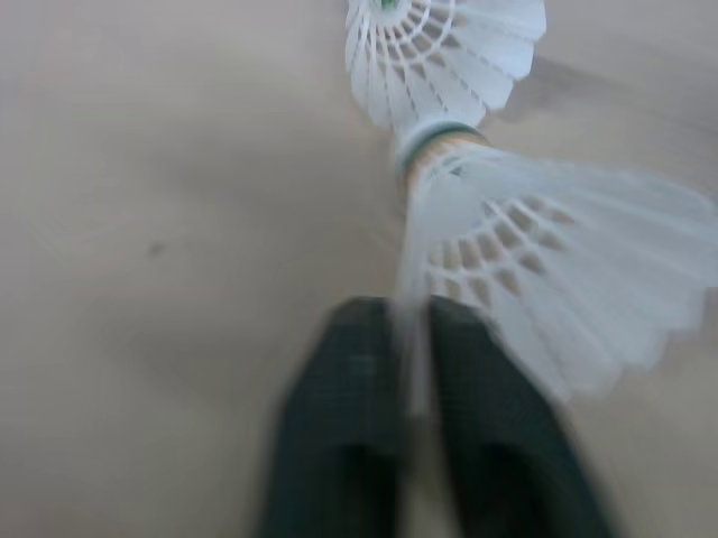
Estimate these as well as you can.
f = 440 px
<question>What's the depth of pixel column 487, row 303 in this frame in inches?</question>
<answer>4.5</answer>
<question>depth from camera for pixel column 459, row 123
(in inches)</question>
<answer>5.4</answer>
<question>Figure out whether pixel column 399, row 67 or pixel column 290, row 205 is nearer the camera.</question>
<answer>pixel column 290, row 205</answer>
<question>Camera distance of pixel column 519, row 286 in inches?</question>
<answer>4.7</answer>
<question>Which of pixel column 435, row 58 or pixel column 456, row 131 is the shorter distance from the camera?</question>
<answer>pixel column 456, row 131</answer>
